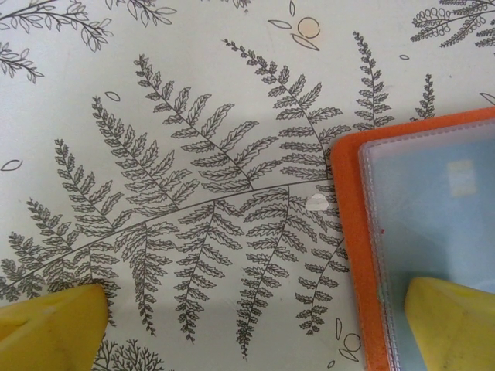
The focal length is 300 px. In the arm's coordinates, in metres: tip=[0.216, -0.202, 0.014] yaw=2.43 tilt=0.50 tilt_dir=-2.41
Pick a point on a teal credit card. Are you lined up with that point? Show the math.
Teal credit card: pixel (428, 181)
Where the gripper would land: (255, 292)
Offset right in the image: about 0.057 m
Offset up in the image: about 0.035 m
Image right, in the arm's axes = (cos(yaw), sin(yaw)) = (cos(2.43), sin(2.43)) = (-0.757, 0.653)
Image up, in the arm's axes = (-sin(yaw), cos(yaw)) = (-0.653, -0.757)
Move = offset right * image right + offset up * image up = 0.057 * (-0.757, 0.653) + 0.035 * (-0.653, -0.757) = (-0.066, 0.011) m
Target = tip + move = (0.216, -0.202) + (-0.066, 0.011) = (0.150, -0.191) m
Length of the move = sqrt((-0.066)^2 + 0.011^2) = 0.067 m
Lined up (within 0.02 m)? 0.067 >= 0.02, so no
